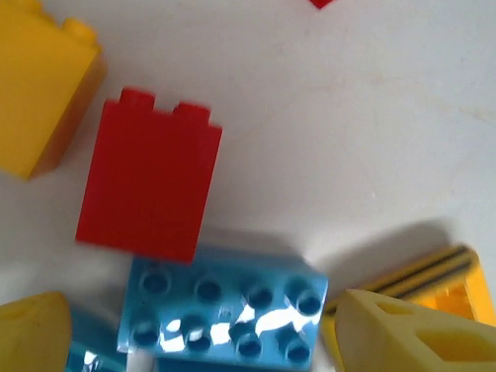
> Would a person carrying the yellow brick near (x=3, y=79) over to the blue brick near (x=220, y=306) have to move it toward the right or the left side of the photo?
right
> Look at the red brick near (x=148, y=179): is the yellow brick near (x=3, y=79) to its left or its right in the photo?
left
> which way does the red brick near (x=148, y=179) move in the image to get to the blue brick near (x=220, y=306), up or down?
down
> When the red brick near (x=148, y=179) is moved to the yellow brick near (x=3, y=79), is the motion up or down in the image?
up
